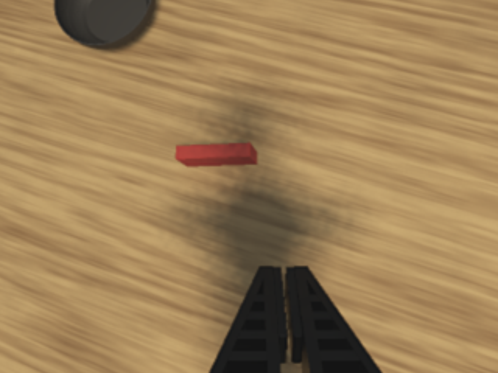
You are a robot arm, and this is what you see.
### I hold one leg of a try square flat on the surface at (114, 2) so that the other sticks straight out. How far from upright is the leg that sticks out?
0 deg

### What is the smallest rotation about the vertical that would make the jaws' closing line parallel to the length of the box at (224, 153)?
0 deg

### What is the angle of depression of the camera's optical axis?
76 deg

